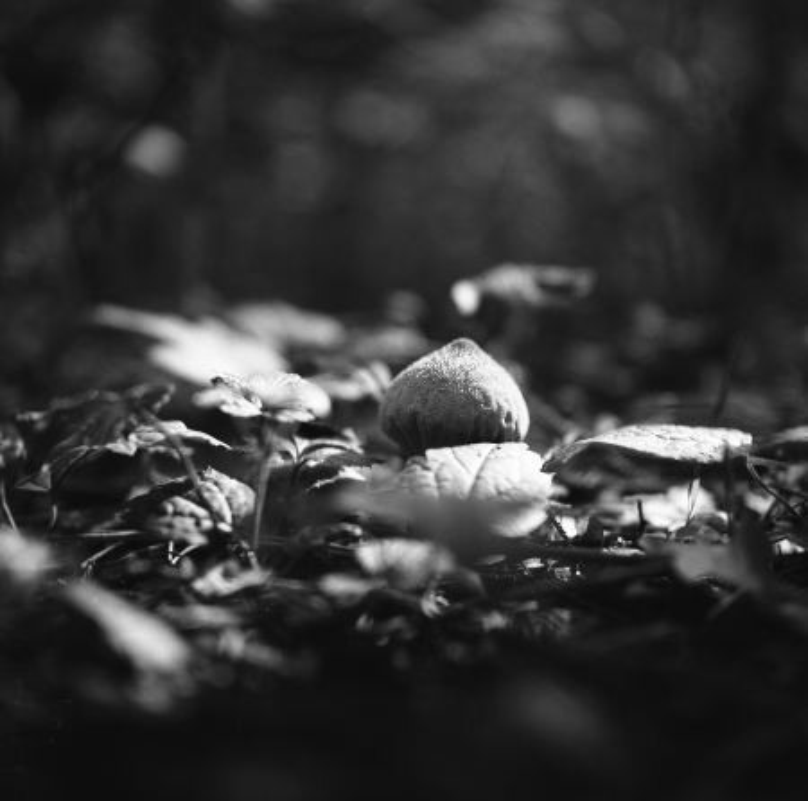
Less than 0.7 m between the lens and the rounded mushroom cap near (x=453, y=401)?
Yes
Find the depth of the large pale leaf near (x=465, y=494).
0.255 m
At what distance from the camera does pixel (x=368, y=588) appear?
0.246 m
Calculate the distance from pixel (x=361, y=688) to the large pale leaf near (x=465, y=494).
0.047 m
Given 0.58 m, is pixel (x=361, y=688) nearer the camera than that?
Yes
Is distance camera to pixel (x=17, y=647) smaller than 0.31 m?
Yes
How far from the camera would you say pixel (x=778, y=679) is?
0.231 m
